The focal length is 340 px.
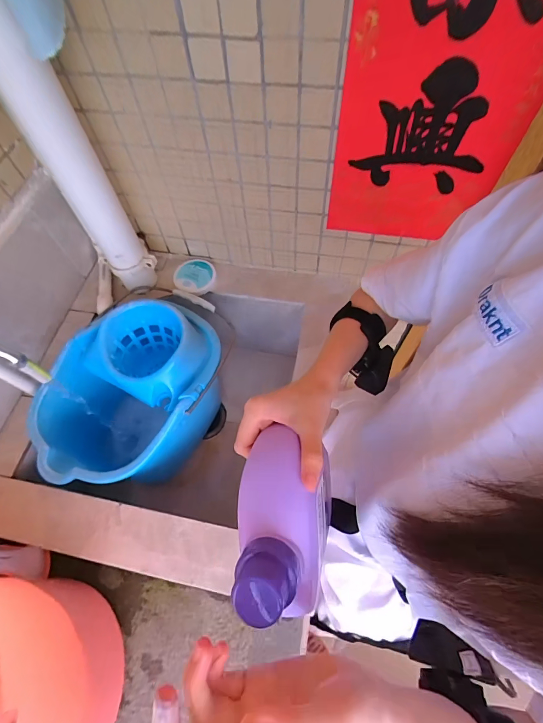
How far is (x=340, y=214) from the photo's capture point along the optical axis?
62.1 cm

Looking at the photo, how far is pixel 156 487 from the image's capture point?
0.80m

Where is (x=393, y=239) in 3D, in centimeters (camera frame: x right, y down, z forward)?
(23.5, -23.5, 65.9)

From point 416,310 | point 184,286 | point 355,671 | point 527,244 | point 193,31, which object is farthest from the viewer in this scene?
point 184,286

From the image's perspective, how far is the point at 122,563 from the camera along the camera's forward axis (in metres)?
0.53

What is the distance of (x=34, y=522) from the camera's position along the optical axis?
551 mm

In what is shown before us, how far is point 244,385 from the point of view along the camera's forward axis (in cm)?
93.8

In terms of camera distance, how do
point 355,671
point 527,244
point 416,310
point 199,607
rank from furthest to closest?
point 199,607, point 416,310, point 527,244, point 355,671

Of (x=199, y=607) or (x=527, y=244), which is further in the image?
(x=199, y=607)

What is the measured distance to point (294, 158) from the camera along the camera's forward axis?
0.55 m

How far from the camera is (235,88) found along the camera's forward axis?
484 mm

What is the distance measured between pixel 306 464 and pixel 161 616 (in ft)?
1.65

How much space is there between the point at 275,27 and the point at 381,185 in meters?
0.27

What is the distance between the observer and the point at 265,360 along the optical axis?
95.7 centimetres

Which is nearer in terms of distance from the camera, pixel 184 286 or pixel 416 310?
pixel 416 310

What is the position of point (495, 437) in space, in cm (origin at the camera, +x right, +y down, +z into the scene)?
(14.4, 4.9, 22.0)

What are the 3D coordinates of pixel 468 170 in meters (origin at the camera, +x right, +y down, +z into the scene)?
(0.296, -0.286, 0.512)

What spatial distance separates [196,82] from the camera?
49.2 cm

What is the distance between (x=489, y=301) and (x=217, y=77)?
48.7 cm

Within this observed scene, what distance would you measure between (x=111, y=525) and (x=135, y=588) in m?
0.13

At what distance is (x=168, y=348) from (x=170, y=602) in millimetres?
471

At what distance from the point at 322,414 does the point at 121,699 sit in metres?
0.58

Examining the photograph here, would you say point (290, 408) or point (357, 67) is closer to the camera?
point (290, 408)
